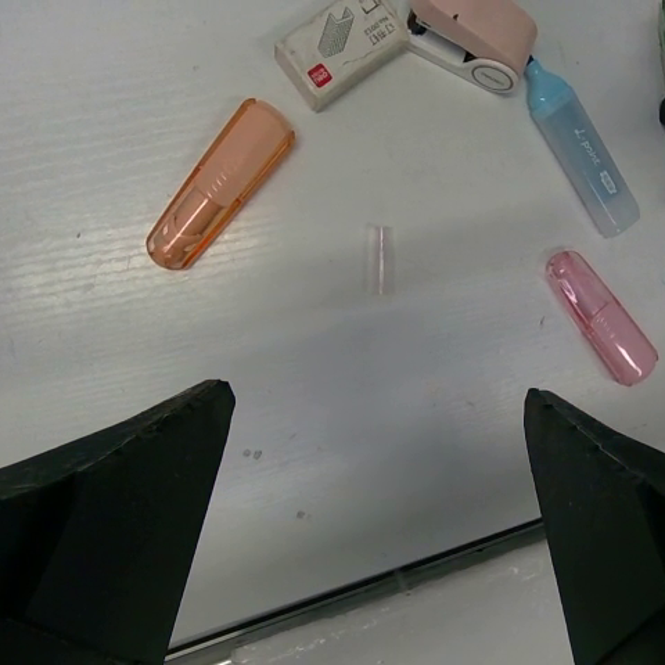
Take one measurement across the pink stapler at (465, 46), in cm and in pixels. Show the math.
True size ~ 5.7 cm
Edge pixels: (409, 46), (532, 46)
Size in pixels = 532 - 409 = 123 px
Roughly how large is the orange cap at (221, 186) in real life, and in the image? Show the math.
True size ~ 8.5 cm
Edge pixels: (162, 267), (277, 111)
Size in pixels = sqrt((277 - 162)**2 + (267 - 111)**2) = 194 px
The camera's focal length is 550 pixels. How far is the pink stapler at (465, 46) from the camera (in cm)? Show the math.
Depth = focal length * true size / size in pixels = 550 * 5.7 / 123 = 25.5 cm
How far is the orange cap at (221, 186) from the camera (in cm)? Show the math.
Depth = focal length * true size / size in pixels = 550 * 8.5 / 194 = 24.1 cm
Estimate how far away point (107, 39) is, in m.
0.230
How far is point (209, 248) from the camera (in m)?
0.250
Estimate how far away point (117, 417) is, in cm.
24.9
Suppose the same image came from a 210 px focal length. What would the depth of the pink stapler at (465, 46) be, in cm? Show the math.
Depth = focal length * true size / size in pixels = 210 * 5.7 / 123 = 9.7 cm
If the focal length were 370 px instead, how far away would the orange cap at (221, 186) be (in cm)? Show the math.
Depth = focal length * true size / size in pixels = 370 * 8.5 / 194 = 16.2 cm
